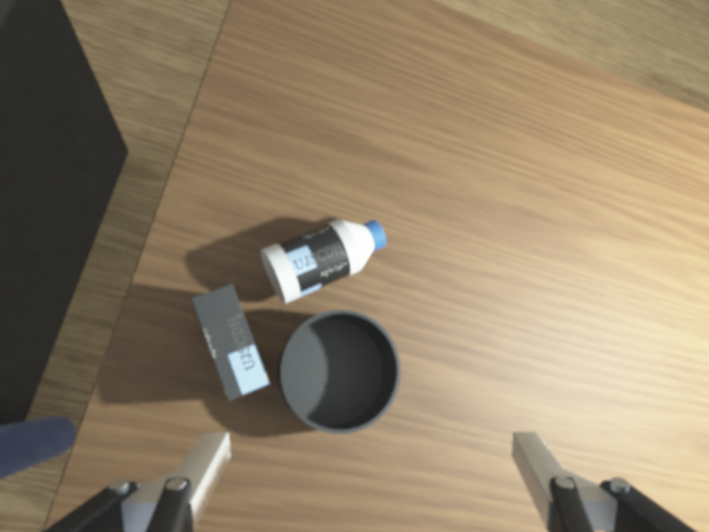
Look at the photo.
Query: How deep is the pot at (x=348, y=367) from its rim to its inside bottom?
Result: 4.8 centimeters
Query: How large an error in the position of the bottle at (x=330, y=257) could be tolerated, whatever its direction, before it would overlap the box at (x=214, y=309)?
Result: 4.0 centimeters
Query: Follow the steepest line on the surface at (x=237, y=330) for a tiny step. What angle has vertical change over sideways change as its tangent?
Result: 0°
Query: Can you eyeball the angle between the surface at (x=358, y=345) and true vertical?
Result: 90°
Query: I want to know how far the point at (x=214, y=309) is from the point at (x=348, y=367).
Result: 15.2 centimeters
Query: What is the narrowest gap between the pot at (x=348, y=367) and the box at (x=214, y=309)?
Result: 1.1 centimeters
